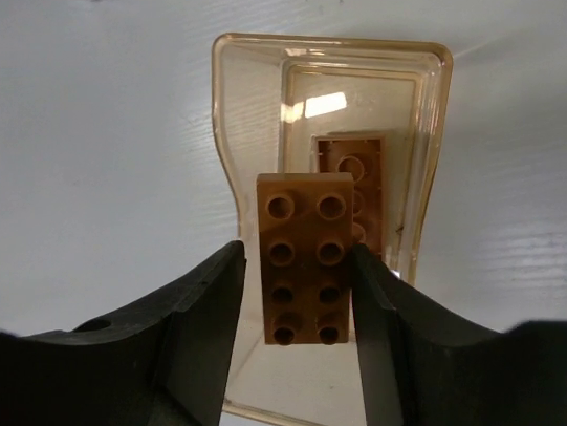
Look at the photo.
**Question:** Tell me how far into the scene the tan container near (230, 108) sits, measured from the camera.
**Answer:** 21.5 cm

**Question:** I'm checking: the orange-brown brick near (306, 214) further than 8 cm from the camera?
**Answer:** yes

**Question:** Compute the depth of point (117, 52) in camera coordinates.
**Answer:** 22.6 cm

